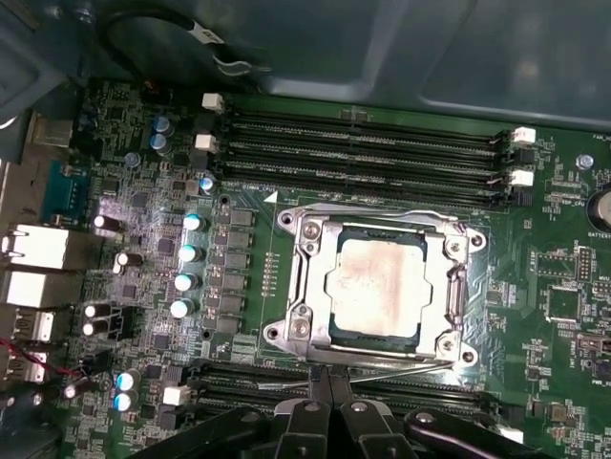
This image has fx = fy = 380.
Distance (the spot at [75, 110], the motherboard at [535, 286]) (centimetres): 25.0
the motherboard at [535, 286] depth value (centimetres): 18.7
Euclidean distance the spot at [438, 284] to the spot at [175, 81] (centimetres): 16.8
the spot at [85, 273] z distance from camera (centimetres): 18.9
